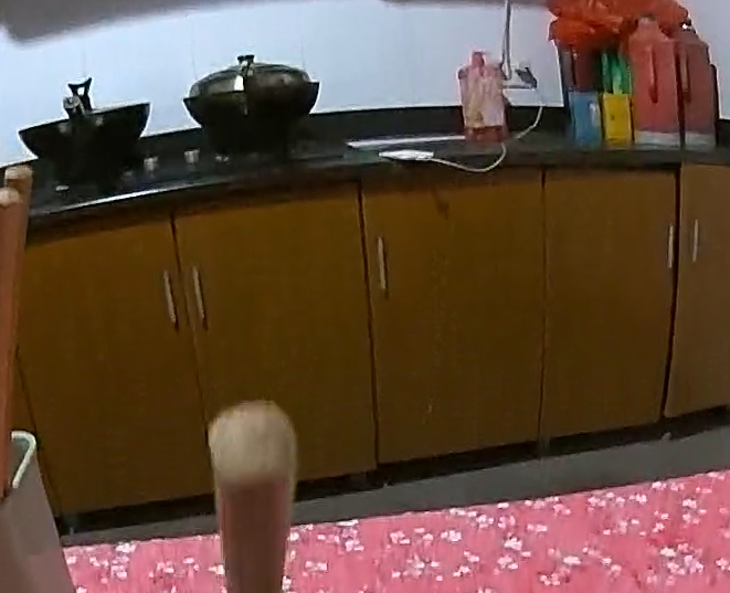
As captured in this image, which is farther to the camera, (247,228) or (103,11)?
(103,11)

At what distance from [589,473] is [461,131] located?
3.387ft

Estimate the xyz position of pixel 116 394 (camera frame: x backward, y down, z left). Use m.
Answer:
(-1.397, 0.202, 0.536)

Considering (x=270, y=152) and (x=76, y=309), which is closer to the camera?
(x=76, y=309)

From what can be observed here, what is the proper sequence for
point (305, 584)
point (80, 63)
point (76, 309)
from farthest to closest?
point (80, 63) → point (76, 309) → point (305, 584)

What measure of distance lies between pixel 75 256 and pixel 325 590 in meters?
1.130

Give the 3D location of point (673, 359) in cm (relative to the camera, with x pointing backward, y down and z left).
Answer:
(-169.6, 12.5, -82.7)

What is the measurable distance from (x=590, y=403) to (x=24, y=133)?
1.523m

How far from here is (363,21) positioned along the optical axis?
188.2 centimetres

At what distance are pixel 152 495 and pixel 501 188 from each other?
1056mm

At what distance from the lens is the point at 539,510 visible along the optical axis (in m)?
0.438

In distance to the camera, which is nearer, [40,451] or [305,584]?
[305,584]

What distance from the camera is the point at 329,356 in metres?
1.486

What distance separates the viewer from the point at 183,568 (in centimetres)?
38.3

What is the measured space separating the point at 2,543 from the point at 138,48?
1813 mm

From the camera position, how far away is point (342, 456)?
1.557 metres

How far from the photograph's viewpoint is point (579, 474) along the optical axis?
1.604 meters

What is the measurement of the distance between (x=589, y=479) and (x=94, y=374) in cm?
118.6

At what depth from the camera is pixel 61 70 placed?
5.645ft

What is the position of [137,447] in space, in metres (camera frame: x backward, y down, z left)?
(-1.436, 0.330, 0.507)

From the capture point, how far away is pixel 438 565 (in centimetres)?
38.4

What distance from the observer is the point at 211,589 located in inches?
14.32

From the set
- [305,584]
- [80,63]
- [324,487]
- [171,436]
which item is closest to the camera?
[305,584]
